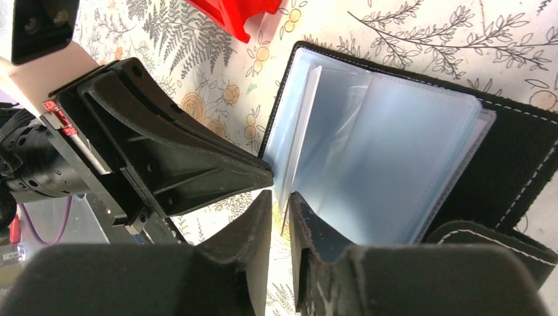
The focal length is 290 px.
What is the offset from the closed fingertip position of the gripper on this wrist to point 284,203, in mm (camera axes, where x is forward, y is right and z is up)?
(50, 3, -11)

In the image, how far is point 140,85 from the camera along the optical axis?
17.5 cm

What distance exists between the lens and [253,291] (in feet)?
0.217

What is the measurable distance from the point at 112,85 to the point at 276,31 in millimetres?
117

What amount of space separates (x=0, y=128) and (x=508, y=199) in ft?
1.044

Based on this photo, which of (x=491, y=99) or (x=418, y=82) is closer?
(x=491, y=99)

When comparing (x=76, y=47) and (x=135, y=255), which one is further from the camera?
(x=76, y=47)

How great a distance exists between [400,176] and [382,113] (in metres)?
0.035

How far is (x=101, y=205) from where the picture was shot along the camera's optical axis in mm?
408

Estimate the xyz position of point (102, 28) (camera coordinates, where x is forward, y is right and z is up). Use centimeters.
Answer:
(38.8, -24.8, 18.3)

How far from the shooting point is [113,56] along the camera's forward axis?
0.372 metres

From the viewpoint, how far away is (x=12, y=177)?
0.188m

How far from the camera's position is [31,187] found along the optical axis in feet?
0.627

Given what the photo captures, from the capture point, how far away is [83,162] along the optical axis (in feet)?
0.531

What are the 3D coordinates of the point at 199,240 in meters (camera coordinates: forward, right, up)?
(0.277, -0.080, -0.077)

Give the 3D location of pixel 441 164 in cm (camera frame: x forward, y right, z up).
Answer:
(13.6, 7.7, -0.2)

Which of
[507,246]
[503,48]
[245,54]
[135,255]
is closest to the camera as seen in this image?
[135,255]

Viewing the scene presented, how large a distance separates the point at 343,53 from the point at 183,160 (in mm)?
124

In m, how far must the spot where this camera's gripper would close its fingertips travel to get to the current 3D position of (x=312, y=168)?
0.044

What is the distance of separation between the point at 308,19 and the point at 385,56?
0.063 meters

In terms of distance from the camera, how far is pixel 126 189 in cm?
18.7

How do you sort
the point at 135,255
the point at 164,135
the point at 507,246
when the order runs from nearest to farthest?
1. the point at 135,255
2. the point at 507,246
3. the point at 164,135

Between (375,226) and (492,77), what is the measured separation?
0.094 meters

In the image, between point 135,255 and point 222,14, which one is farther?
point 222,14

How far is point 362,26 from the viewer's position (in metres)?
0.171

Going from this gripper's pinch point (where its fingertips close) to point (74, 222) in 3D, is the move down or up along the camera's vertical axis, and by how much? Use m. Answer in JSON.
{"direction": "down", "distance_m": 0.087}

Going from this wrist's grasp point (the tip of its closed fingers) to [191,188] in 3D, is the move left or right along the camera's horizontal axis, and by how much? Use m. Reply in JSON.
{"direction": "left", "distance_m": 0.063}
